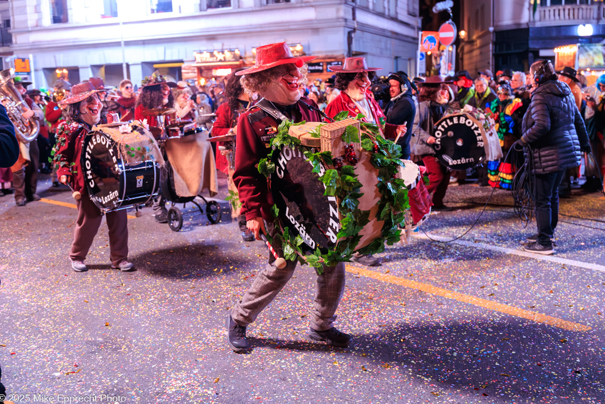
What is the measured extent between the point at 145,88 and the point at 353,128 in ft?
19.8

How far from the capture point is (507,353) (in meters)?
3.77

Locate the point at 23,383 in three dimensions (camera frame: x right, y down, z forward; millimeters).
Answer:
(-1773, 1152, 3504)

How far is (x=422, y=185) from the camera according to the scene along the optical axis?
581 centimetres

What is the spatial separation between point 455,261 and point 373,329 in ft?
6.42

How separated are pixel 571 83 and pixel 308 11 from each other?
19.9 m

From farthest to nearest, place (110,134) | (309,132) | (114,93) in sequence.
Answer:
(114,93), (110,134), (309,132)

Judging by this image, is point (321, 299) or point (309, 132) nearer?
point (309, 132)

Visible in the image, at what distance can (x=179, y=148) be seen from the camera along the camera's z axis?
296 inches

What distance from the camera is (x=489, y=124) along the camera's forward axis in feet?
24.8

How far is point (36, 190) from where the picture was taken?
420 inches

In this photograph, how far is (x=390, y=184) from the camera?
10.4 ft

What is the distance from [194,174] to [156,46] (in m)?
24.3

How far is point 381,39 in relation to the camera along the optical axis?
30500 millimetres

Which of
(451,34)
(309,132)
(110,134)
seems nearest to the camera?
(309,132)

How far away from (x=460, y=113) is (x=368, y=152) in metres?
4.85

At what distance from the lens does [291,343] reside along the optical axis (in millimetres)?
3998

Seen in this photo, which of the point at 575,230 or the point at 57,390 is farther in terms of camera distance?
the point at 575,230

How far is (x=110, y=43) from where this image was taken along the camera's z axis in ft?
101

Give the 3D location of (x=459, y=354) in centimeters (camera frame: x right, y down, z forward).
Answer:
(107, 104, 377)

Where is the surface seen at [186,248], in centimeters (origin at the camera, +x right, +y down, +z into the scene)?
(-139, 56, 665)

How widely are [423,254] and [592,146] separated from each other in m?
5.01

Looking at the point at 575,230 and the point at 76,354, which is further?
the point at 575,230
